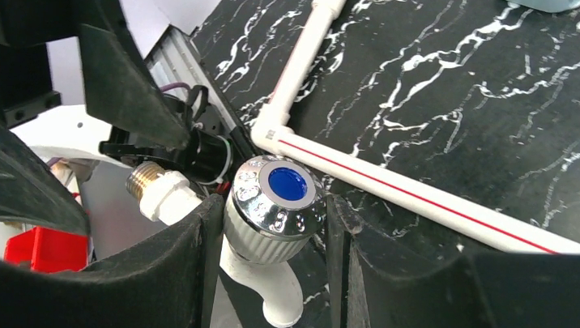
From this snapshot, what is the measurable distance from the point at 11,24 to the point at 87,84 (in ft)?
0.18

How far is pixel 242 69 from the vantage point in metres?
0.49

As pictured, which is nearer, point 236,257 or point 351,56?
point 236,257

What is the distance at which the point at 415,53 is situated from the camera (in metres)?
0.34

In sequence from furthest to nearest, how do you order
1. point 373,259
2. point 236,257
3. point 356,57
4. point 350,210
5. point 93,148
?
point 356,57 > point 93,148 > point 236,257 > point 350,210 > point 373,259

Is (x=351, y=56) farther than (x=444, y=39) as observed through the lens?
Yes

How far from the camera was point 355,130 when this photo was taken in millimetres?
360

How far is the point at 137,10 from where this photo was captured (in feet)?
1.93

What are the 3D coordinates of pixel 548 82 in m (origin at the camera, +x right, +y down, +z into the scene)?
(0.202, -0.064, 0.269)

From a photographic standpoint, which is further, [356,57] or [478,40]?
[356,57]

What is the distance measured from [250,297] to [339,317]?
0.30 metres

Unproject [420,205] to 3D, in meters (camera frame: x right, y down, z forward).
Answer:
(0.104, 0.033, 0.280)

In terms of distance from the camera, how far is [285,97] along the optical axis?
39.5 centimetres

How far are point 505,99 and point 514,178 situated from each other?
0.221 ft

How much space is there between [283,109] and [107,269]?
0.33 m

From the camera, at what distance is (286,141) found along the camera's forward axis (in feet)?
1.22

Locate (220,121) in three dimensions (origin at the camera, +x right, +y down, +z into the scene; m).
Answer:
(-0.094, -0.059, 0.478)

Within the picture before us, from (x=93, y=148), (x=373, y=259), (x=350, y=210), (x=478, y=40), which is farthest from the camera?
(x=93, y=148)

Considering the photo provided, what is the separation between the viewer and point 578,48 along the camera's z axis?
0.26m

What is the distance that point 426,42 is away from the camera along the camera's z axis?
0.34 meters

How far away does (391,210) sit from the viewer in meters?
0.32

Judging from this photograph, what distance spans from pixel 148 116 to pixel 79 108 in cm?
20.1

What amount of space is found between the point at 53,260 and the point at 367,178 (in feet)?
1.59
